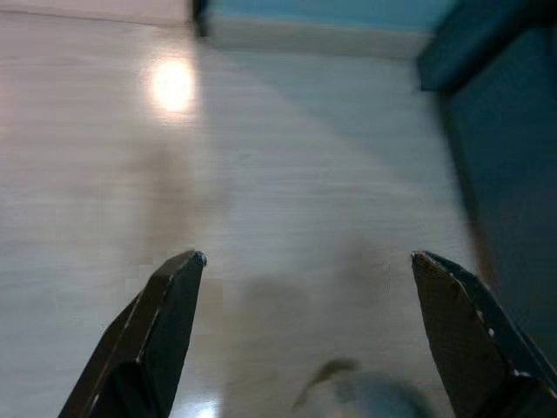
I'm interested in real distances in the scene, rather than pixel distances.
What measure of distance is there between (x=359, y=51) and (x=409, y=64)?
14.0 centimetres

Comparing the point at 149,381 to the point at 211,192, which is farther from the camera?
the point at 211,192

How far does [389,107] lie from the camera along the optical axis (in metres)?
0.770

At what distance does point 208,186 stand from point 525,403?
524mm

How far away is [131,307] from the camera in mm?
78

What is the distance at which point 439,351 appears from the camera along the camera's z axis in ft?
0.298

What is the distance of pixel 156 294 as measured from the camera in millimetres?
80

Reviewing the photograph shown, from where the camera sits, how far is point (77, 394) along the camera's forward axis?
6.1cm

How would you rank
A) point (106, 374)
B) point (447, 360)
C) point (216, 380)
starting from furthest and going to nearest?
point (216, 380), point (447, 360), point (106, 374)

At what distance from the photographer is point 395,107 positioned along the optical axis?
77.3 cm

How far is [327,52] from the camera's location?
75.5 cm

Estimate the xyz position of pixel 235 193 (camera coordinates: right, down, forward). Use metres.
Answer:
(-0.073, -0.022, 0.565)

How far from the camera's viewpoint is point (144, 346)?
0.068 m

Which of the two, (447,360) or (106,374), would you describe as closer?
(106,374)

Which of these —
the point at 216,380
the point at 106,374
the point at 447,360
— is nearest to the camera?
the point at 106,374

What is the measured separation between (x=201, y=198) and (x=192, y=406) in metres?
0.287

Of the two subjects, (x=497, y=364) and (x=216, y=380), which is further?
(x=216, y=380)

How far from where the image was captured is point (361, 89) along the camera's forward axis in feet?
2.521

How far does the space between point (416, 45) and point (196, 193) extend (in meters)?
0.572

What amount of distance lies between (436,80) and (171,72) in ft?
1.845

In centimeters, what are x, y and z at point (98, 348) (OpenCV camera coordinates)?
(-3.6, 2.8, 6.9)

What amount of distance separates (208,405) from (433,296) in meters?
0.452

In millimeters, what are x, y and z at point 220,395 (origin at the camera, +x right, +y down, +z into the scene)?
(-79, 248, 463)
